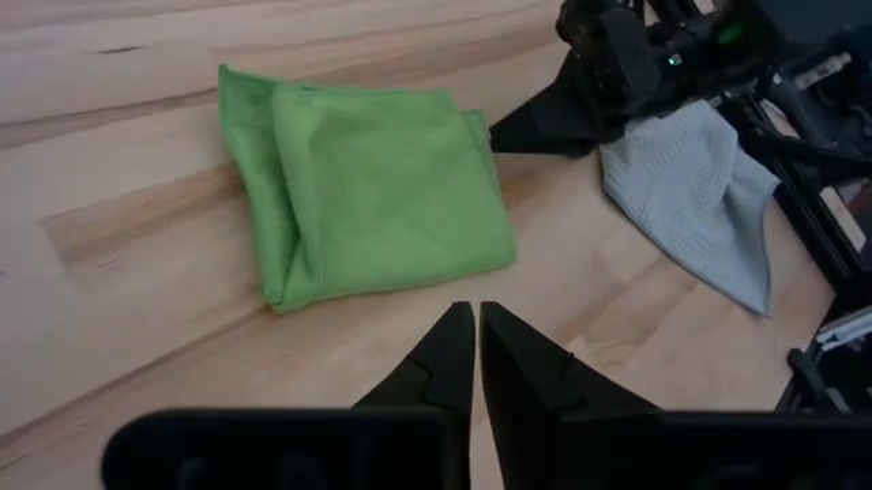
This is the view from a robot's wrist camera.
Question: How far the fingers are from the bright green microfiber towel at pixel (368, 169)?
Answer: The straight-line distance between the gripper tips and the bright green microfiber towel is 22.1 cm.

